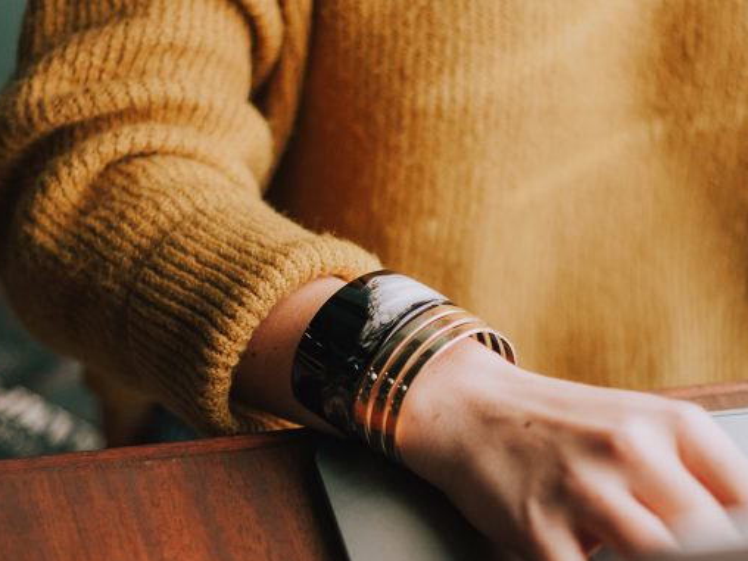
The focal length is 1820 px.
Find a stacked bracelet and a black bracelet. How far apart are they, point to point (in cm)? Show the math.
Stacked bracelet: at (377, 352), depth ≈ 62.3 cm
Black bracelet: at (352, 340), depth ≈ 62.8 cm
Offset in the image plane ≈ 1.0 cm
Depth offset = 62.8 − 62.3 = 0.5 cm
Distance = √(offset in the image plane² + depth offset²) = √(1.0² + 0.5²) = 1.1 cm
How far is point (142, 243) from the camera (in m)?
0.663
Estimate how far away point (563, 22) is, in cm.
77.1
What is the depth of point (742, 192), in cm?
85.1
